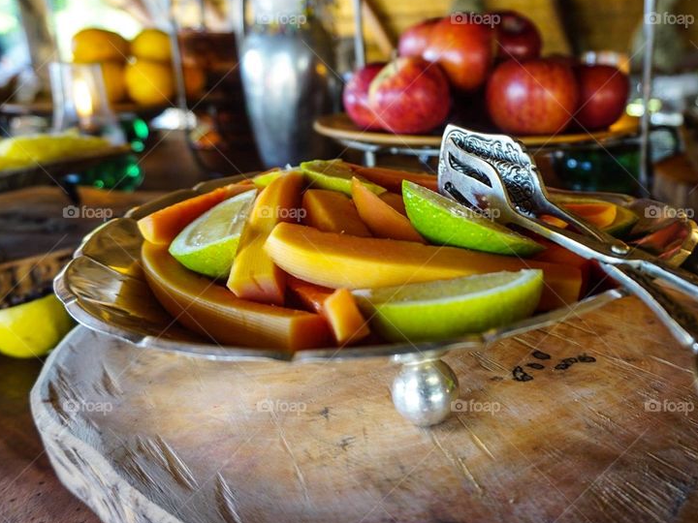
Give an estimate of the overall length of the plate of sliced fruit. (Unit: cm) A rough figure will do. Tell me briefly.
Best guess, 27cm.
What's your best estimate of how long the papaya slice at (399,263) is (cm)? A rough figure will do. Tell me briefly.
13cm, roughly.
What is the depth value of the pile of apple at (483,76) (cm)? A rough figure will do. Tell me briefly.
Approximately 61cm.
Guess the length of the green lime wedge at (452,305). (Unit: cm) A rough figure will do. Tell me briefly.
Around 7cm long.
The pile of apple at (483,76): how long (cm)? A rough figure will do. Tell me briefly.
Maybe 22cm.
